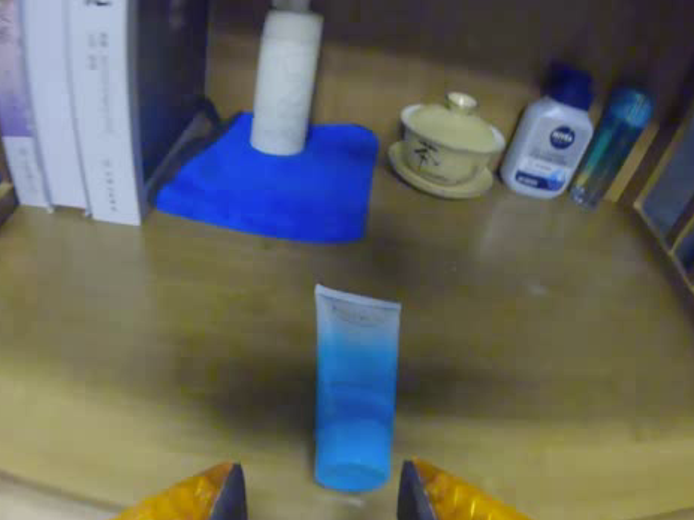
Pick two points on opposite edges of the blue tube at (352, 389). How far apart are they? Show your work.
True span: about 3.5 cm
Edge pixels: (316, 389), (395, 389)
Apparent span = 395 - 316 = 79 px
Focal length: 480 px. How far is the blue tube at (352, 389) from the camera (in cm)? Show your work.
Depth = focal length * true span / apparent span = 480 * 3.5 / 79 = 21.3 cm
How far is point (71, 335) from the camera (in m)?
0.23
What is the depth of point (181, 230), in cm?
30.3
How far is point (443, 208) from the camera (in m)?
0.37
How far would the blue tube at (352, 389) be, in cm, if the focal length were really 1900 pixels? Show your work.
Depth = focal length * true span / apparent span = 1900 * 3.5 / 79 = 84.2 cm
